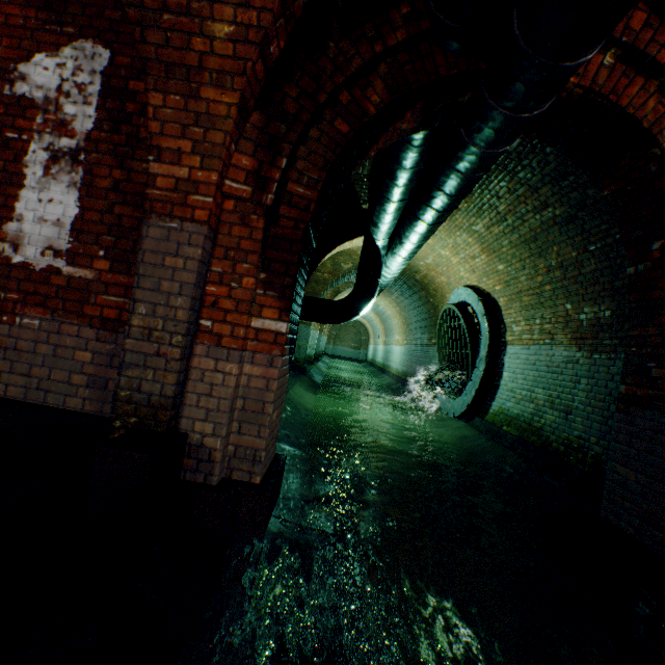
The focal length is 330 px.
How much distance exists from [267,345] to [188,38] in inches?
86.0

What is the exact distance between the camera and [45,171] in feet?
8.74

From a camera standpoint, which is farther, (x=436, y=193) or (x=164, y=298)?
(x=436, y=193)

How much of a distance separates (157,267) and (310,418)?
4988 millimetres

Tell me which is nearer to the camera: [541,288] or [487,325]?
[541,288]

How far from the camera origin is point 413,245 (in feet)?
20.8

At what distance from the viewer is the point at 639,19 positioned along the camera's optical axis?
2.52 metres

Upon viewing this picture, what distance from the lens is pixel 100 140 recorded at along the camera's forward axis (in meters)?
2.67

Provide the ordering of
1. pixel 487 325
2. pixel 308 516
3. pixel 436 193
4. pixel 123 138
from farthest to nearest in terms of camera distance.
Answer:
pixel 487 325, pixel 436 193, pixel 308 516, pixel 123 138

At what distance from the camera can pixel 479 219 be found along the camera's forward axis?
6.39m

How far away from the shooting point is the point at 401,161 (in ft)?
14.2

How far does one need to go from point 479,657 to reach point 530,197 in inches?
214

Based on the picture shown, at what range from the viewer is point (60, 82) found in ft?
8.82

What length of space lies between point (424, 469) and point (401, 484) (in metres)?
1.01

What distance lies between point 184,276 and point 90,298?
0.86m

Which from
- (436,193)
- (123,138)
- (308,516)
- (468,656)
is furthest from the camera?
(436,193)

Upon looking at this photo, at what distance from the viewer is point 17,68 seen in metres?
2.70

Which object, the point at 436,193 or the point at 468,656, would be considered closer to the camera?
the point at 468,656

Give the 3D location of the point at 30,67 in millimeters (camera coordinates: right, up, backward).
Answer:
(-2449, 2154, -2697)

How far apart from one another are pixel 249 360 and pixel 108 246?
56.4 inches

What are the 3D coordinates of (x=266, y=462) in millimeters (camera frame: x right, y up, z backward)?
(-558, -1103, -2812)

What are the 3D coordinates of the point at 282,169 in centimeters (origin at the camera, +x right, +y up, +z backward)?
(-38, 124, -253)

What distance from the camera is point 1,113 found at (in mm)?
2686
